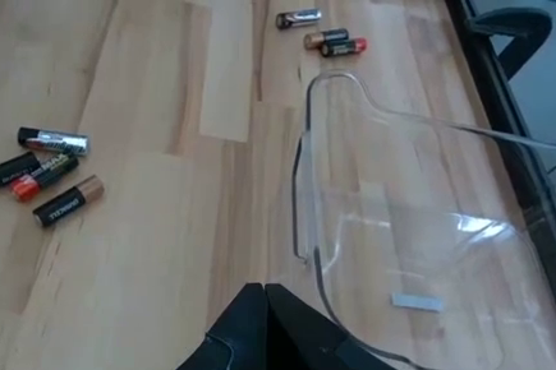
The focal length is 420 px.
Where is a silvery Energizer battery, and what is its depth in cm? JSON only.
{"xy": [38, 139], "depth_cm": 29.3}
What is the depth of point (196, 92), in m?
0.360
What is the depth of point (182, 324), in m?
0.258
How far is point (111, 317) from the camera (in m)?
0.252
